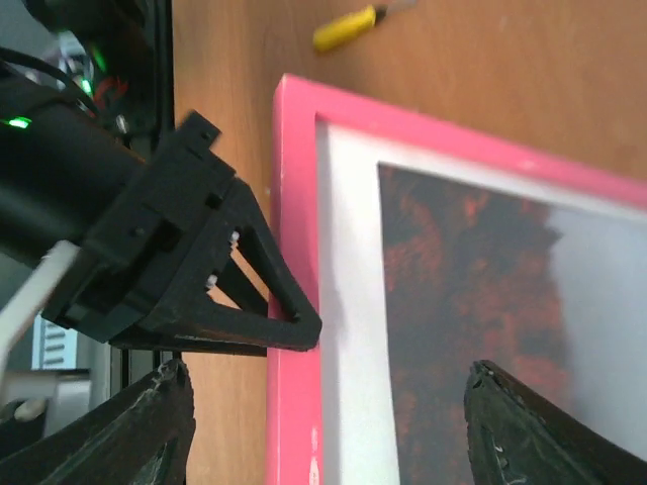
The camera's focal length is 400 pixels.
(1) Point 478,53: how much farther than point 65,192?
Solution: 0.354 meters
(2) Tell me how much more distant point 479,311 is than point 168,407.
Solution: 0.178 meters
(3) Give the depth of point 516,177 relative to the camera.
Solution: 0.311 meters
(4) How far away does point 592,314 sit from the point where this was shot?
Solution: 0.304 meters
